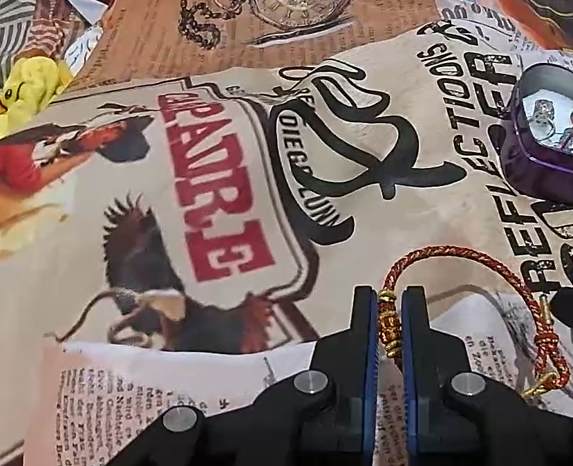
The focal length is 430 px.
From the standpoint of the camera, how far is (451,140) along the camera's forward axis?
0.217 m

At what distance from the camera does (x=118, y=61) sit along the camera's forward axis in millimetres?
415

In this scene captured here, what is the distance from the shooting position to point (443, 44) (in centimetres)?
26.9

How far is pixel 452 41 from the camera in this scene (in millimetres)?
269

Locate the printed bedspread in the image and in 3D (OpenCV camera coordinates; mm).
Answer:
(128, 177), at (-82, -26, 207)

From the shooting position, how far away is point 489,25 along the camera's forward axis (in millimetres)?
369

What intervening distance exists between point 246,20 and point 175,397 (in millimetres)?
412

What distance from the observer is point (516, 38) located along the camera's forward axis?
0.369 m

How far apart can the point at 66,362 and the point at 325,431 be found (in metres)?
0.121

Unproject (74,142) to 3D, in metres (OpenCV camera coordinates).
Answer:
(-0.127, -0.047, 0.223)

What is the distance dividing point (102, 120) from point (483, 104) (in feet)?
0.847

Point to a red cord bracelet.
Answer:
[464,263]

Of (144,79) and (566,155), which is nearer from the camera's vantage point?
(566,155)

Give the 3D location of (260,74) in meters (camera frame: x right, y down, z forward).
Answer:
(-0.029, -0.147, 0.381)

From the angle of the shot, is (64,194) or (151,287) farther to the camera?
(64,194)

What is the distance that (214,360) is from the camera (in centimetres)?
15.2

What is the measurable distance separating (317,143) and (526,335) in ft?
0.510

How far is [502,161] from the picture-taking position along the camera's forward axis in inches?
8.20

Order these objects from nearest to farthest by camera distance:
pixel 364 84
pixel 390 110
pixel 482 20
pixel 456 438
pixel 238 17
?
pixel 456 438, pixel 390 110, pixel 364 84, pixel 482 20, pixel 238 17
